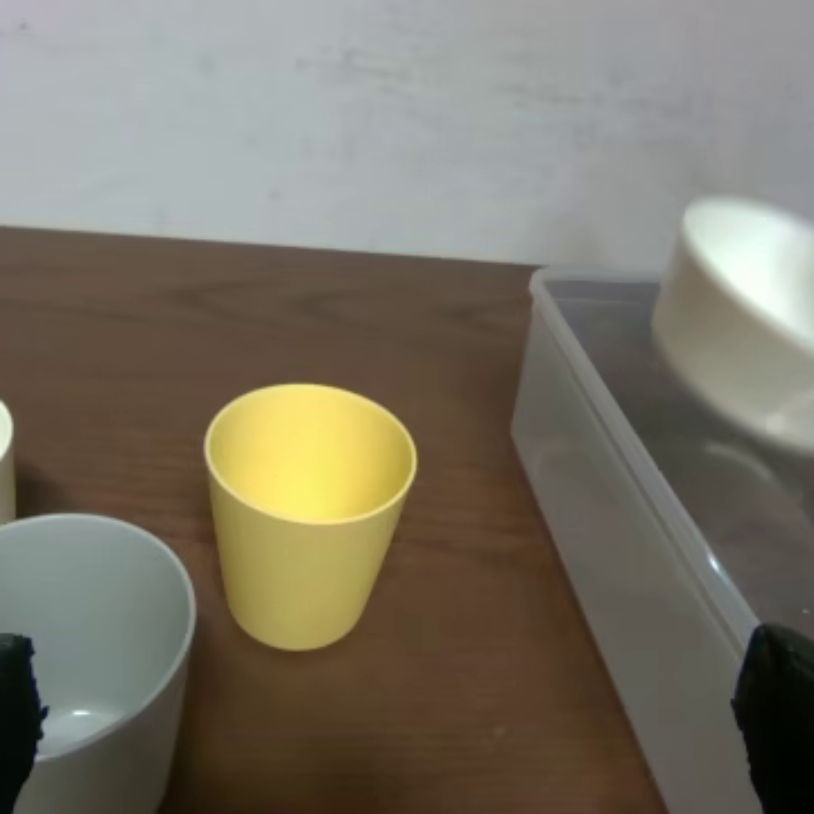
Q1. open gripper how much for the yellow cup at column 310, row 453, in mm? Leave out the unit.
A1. 63

